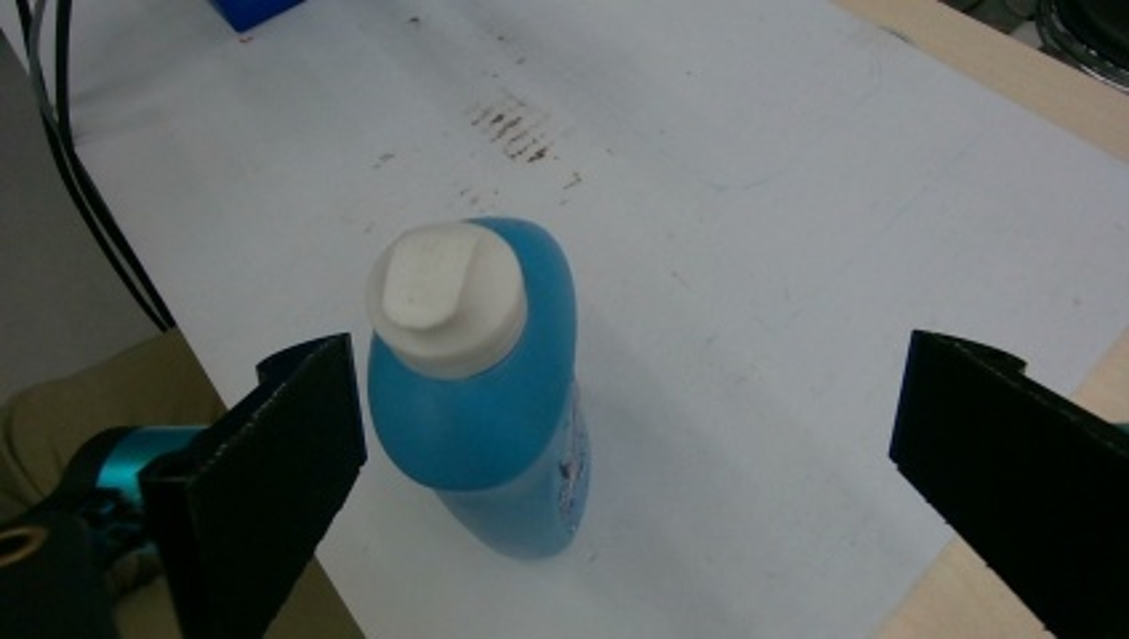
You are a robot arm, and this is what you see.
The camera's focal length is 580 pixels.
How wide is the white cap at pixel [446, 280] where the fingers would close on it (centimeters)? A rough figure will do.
3
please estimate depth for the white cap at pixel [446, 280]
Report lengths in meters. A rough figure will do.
0.12
